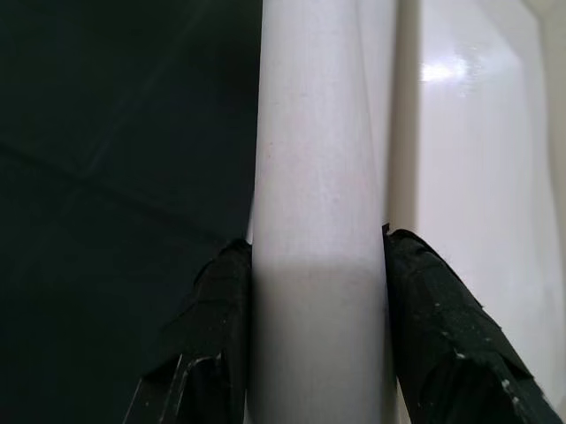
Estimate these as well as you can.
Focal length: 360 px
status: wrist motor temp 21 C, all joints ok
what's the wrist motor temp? 21 C
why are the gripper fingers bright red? They aren't, they're black.
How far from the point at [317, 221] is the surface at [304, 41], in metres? approx. 0.051 metres
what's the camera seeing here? A close-up of a smooth white bar or tube between two black gripper fingers, with a dark surface on the left and a glossy white surface on the right.
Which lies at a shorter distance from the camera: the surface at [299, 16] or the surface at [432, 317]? the surface at [432, 317]
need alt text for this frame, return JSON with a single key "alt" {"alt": "White cylindrical-looking object between two black gripper fingers, dark background on the left and shiny white surface on the right"}
